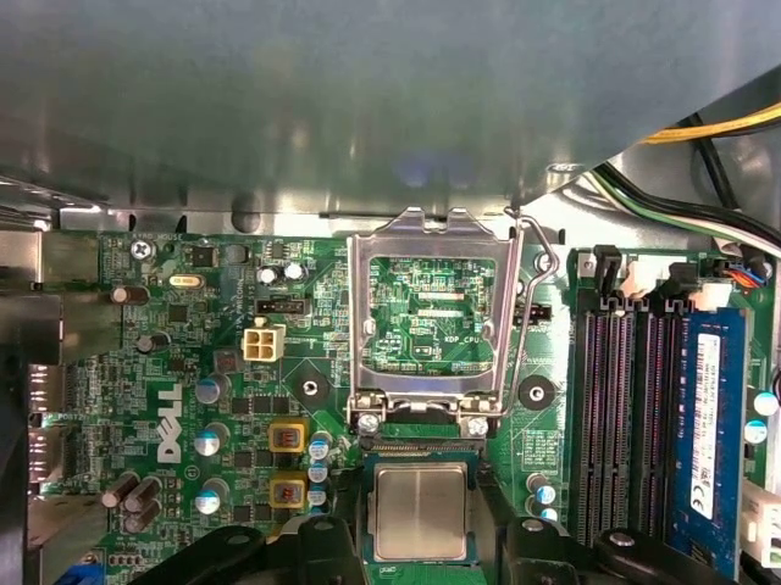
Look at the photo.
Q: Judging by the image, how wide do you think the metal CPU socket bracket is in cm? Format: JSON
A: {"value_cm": 4.8}
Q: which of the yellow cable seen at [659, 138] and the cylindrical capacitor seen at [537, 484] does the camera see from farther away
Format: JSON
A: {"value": "cylindrical capacitor"}
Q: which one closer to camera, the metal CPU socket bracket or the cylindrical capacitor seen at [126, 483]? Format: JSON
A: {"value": "metal CPU socket bracket"}
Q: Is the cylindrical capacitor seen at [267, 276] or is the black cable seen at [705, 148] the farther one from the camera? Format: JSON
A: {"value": "black cable"}
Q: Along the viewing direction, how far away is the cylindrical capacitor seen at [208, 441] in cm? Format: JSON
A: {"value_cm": 15.2}
